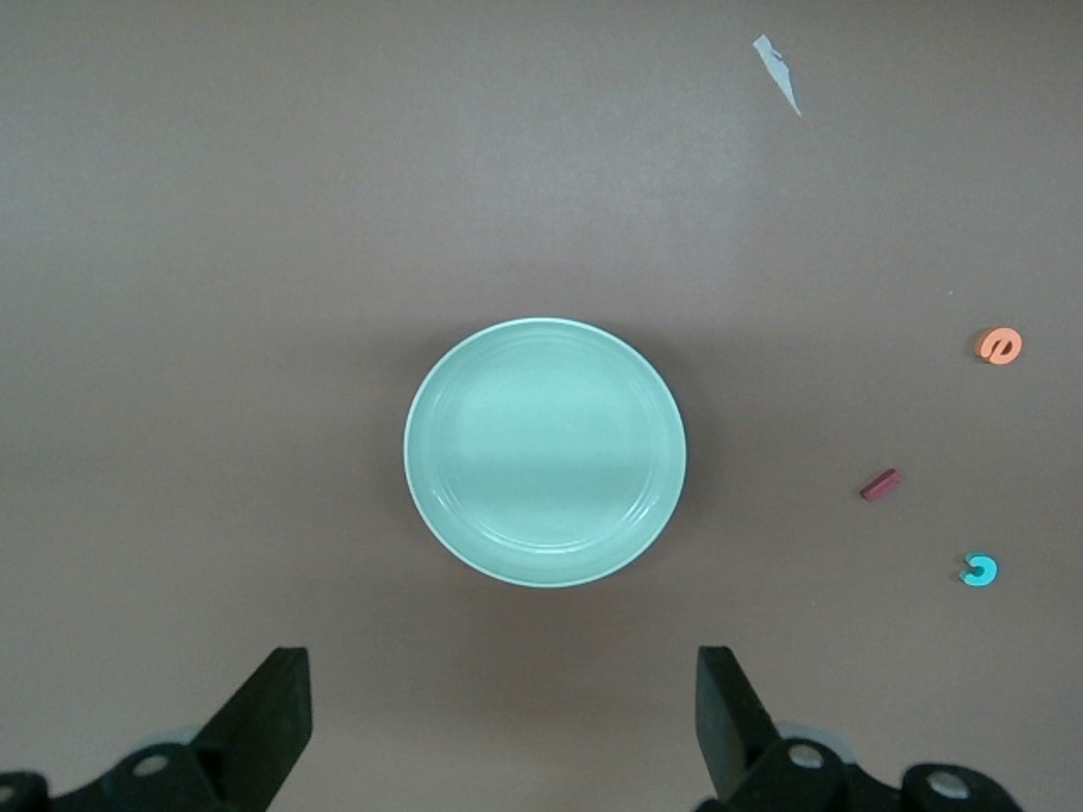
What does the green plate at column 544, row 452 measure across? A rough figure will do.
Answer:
0.20 m
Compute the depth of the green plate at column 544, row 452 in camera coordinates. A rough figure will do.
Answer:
0.48 m
